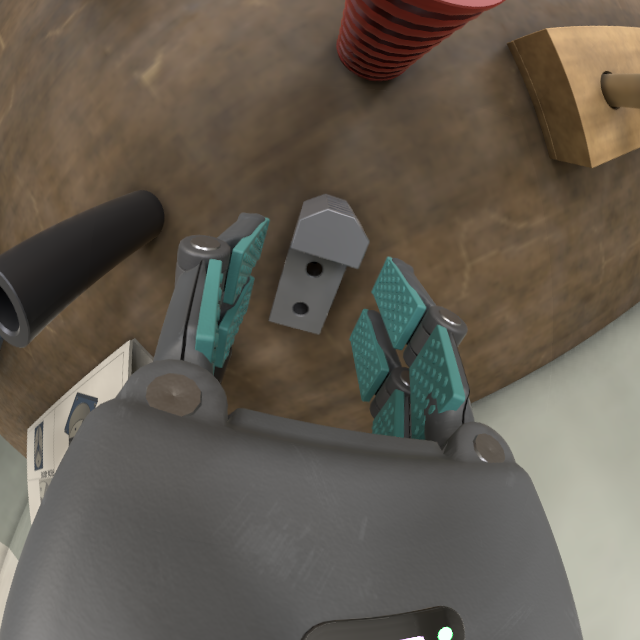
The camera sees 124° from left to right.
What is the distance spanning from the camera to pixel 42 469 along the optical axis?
0.24 m

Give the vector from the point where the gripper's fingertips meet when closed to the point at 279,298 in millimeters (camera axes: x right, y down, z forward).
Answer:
(-20, -3, 38)

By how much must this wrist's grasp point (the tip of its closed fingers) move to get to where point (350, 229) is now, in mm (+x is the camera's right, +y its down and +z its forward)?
(16, -30, -7)

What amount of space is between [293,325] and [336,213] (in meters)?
0.08

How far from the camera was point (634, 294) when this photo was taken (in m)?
0.18

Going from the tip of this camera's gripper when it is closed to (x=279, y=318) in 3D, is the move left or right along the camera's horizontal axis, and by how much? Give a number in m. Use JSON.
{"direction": "left", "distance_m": 0.021}

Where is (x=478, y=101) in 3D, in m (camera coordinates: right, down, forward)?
(0.090, -0.124, 0.119)

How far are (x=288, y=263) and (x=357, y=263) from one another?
0.138 ft

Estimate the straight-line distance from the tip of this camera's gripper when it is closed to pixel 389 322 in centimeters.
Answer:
3.5

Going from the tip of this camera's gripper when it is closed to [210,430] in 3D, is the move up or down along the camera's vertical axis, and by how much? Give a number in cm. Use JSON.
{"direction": "down", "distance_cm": 2.3}

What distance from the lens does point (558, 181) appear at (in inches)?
5.48

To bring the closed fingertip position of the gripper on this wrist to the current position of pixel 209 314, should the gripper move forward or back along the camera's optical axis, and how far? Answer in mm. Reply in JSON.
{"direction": "back", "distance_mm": 73}

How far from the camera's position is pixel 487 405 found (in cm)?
24.2

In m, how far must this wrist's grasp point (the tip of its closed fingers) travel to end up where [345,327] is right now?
0.08

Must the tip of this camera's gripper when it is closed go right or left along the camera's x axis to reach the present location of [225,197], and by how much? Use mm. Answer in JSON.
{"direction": "left", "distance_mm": 51}

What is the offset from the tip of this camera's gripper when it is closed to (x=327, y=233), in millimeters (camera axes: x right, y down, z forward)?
(6, -28, -6)

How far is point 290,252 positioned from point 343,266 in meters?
0.03

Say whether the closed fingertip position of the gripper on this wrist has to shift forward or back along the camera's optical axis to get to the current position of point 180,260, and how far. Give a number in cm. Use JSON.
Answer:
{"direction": "back", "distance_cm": 5.2}

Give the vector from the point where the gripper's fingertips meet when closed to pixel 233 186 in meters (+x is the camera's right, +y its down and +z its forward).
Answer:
(-0.046, -0.066, 0.021)

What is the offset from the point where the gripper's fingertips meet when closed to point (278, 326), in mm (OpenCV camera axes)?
(-25, 13, 72)
